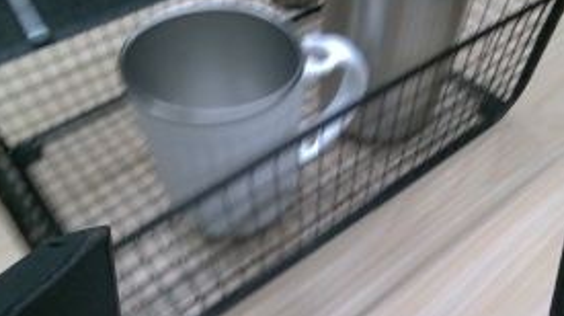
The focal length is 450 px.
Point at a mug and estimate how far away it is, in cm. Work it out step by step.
Pixel: (216, 62)
Edges: (163, 184), (284, 18)
Span in the image = √((284 - 163)² + (184 - 18)²) = 205 px
Physical span ≈ 10.6 cm
Distance = focal length · physical span / span in the image = 450 · 10.6 / 205 = 23.3 cm
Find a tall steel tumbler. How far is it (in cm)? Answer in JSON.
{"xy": [396, 11], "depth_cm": 23.9}
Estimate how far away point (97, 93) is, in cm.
36.5
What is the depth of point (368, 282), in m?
0.262
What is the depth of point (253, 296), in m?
0.258
